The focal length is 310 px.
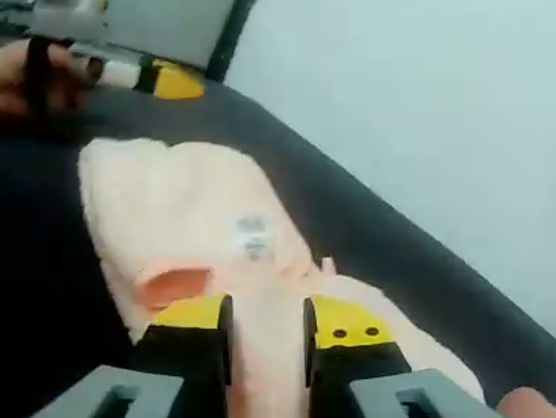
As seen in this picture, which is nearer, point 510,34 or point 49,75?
point 49,75

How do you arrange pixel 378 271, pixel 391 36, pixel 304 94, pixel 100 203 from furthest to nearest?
pixel 304 94 → pixel 391 36 → pixel 378 271 → pixel 100 203

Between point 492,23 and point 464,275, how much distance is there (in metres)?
0.429

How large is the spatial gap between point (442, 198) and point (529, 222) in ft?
0.560

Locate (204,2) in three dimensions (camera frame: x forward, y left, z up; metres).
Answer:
(0.749, 0.218, 0.593)

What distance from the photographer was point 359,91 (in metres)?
0.607

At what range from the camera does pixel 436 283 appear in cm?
35.2

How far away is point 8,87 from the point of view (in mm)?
195

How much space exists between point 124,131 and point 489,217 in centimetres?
56.1

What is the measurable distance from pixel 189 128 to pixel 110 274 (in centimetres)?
31.6

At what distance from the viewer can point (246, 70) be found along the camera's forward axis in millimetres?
858

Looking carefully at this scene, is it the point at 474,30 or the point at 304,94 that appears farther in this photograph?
the point at 304,94

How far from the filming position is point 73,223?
18.6cm

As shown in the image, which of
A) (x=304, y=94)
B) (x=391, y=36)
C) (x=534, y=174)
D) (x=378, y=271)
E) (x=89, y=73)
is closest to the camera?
(x=89, y=73)

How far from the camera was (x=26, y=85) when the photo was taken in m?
0.202

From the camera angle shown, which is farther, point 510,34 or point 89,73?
point 510,34

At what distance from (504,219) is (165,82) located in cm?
52.4

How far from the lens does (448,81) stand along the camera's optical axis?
1.534 feet

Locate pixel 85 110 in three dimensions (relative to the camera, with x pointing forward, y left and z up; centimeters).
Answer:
(33.1, 24.7, 11.5)

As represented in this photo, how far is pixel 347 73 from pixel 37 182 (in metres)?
0.616

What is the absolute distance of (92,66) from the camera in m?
0.214

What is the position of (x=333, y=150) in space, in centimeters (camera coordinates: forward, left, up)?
(66.9, -12.2, 12.5)

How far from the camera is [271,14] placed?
768 mm
